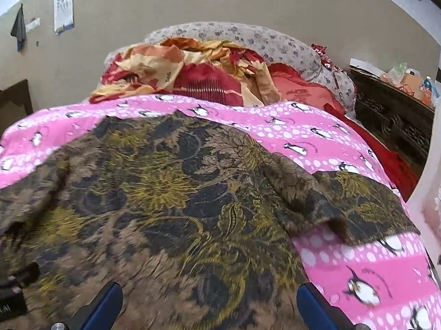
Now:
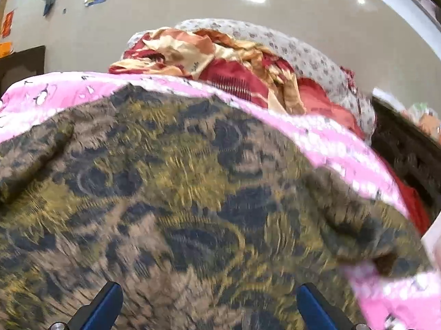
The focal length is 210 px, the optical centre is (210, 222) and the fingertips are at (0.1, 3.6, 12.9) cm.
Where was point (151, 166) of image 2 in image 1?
[132, 184]
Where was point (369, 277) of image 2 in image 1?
[328, 244]
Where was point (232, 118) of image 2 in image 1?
[192, 128]
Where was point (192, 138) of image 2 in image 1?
[160, 155]
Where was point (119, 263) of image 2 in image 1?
[113, 256]
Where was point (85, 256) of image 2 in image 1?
[93, 255]
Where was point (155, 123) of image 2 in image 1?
[131, 147]
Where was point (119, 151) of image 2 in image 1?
[107, 176]
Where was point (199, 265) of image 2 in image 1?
[168, 248]
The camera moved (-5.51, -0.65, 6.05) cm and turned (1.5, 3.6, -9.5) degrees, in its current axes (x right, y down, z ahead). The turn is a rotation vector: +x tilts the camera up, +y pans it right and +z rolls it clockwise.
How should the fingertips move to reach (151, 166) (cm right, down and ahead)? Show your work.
Same point in image 1: (132, 184)
Lens distortion: too large to triangulate
Depth by eye: about 21.6 cm
Right of the camera: about -6.4 cm
Down from the camera: about -6.1 cm
Offset = (right, down, depth) - fingertips = (-6.4, -6.1, 21.6) - (0.1, 3.6, 12.9) = (-6.5, -9.7, 8.7) cm
Would closing now pinch that exact spot? no
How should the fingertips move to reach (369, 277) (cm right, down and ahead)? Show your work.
Same point in image 1: (328, 244)
Lens distortion: too large to triangulate
Depth by eye: about 18.7 cm
Right of the camera: about 18.5 cm
Down from the camera: about 6.4 cm
Offset = (right, down, depth) - fingertips = (18.5, 6.4, 18.7) - (0.1, 3.6, 12.9) = (18.4, 2.8, 5.8) cm
Would closing now pinch that exact spot? no
